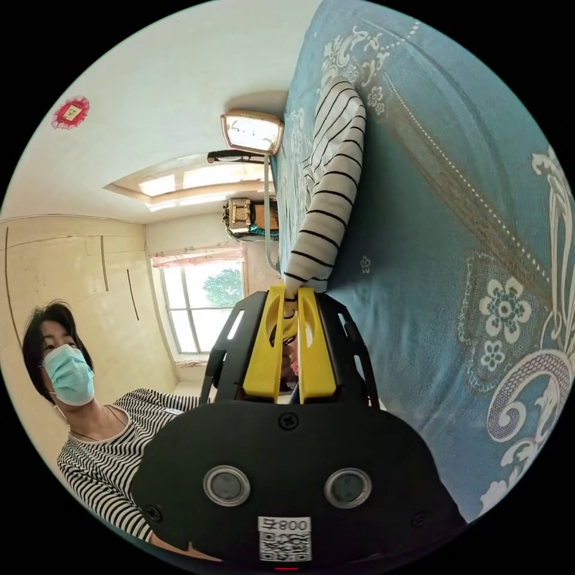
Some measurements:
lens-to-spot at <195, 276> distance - 3.78 m
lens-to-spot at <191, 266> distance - 3.68 m
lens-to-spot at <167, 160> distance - 1.05 m
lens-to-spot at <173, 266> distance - 3.38 m
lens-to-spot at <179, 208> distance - 2.67 m
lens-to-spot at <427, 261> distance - 0.12 m
